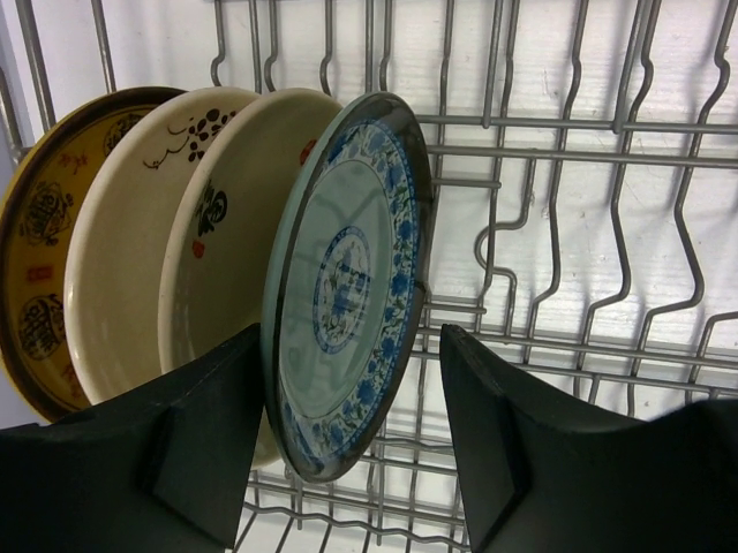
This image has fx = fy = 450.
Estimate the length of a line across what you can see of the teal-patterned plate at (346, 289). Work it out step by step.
True size ≈ 13.3 cm
Edge pixels: (301, 478), (388, 94)
Apparent size = √((388 − 301)² + (478 − 94)²) = 394 px
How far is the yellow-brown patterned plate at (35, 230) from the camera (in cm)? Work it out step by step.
True size ≈ 10.2 cm
Edge pixels: (18, 389), (109, 94)
Apparent size = √((109 − 18)² + (389 − 94)²) = 309 px
Distance = focal length × true size ÷ apparent size = 450 × 10.2 ÷ 309 = 14.9 cm
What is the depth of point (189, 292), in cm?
13.5
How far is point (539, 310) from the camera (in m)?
0.245
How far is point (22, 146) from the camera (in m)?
0.286
